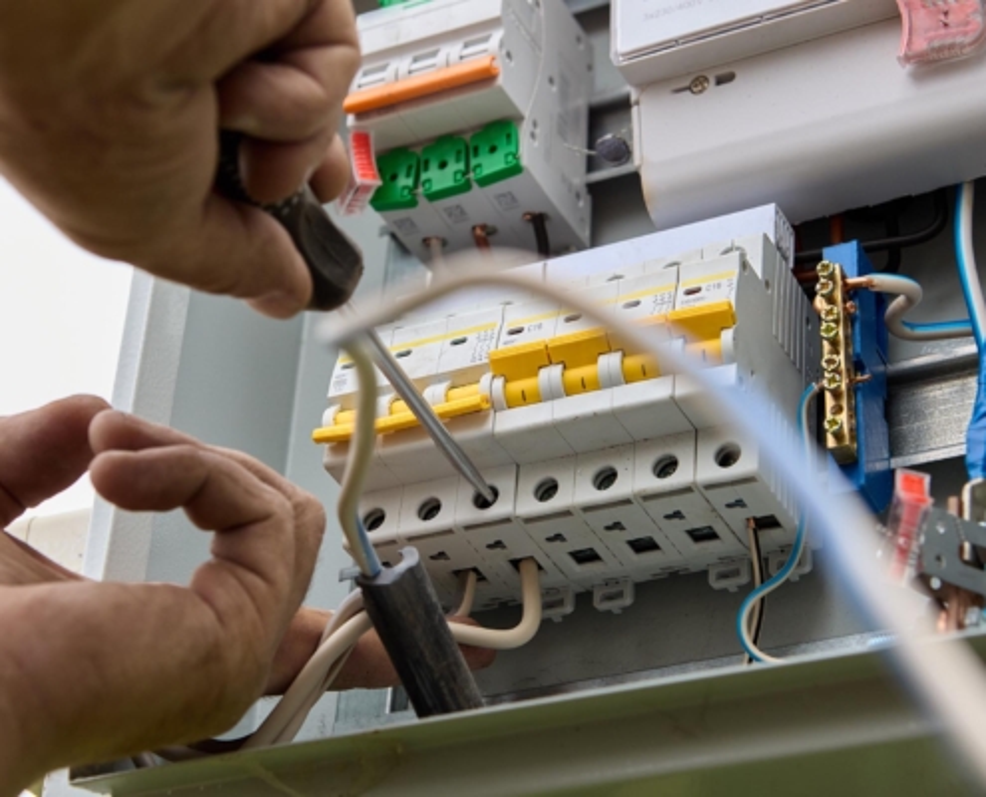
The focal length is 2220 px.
Q: How far is the yellow breaker switch lever at (405, 417) to the blue component at (871, 391)?
A) 27.6 cm
B) 7.9 cm
C) 14.8 cm
A: C)
Q: Report the depth value at the yellow breaker switch lever at (405, 417).
A) 70.5 cm
B) 41.8 cm
A: A)
Q: Find the distance between the blue wire at (793, 550) and the camera.
A) 9.1 cm
B) 34.8 cm
C) 17.8 cm
D) 68.2 cm
A: D)
Q: The screwdriver at (339, 285) vs the spot at (475, 220), which is nearer the lens?
A) the spot at (475, 220)
B) the screwdriver at (339, 285)
A: B)
Q: How far from the camera would you say the electrical wire at (349, 638) is?
A) 62.2 cm
B) 122.9 cm
A: A)
Q: Which is closer: the spot at (325, 650), the spot at (630, 42)?
A) the spot at (630, 42)
B) the spot at (325, 650)
A: B)
Q: Distance from the spot at (325, 650) to the blue wire at (793, 550)?
A) 15.3 cm
B) 63.1 cm
C) 31.1 cm
D) 128.0 cm
A: A)
Q: How far off is the spot at (377, 150) from whoever took this picture?
A) 53.4 cm
B) 22.4 cm
C) 82.6 cm
D) 34.6 cm
A: C)
